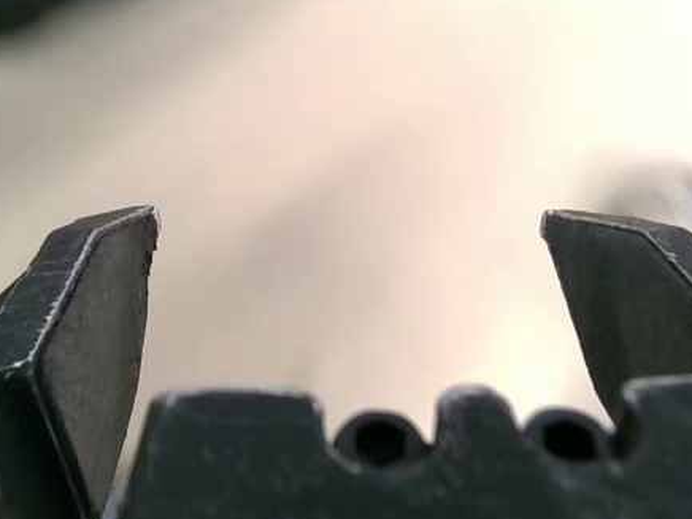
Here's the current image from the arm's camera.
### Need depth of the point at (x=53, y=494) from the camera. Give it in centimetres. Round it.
about 6 centimetres

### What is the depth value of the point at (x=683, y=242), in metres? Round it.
about 0.08 metres

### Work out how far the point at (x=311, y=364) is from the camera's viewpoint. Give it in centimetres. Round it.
about 16 centimetres

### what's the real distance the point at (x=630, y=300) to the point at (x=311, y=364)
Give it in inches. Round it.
about 4 inches

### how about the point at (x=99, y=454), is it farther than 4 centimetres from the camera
yep

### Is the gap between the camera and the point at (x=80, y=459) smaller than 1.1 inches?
nope

